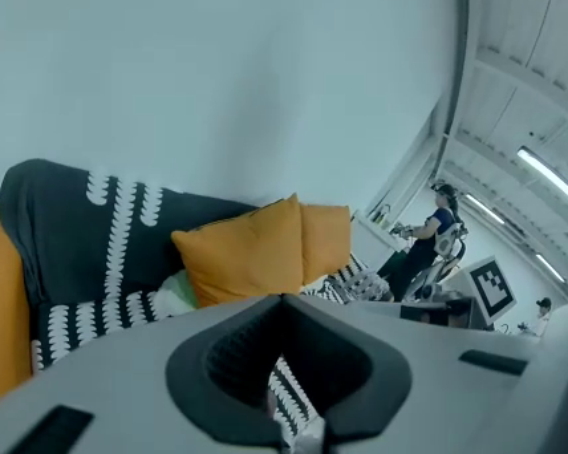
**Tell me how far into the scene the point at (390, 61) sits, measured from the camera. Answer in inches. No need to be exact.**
29 inches, roughly.

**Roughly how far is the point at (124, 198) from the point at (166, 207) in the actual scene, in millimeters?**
It's about 114 millimeters.

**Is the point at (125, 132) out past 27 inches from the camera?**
no

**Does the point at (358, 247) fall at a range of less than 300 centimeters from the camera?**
yes

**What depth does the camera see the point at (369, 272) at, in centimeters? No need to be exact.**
135 centimeters from the camera.

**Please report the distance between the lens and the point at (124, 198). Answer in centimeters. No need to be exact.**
About 39 centimeters from the camera.

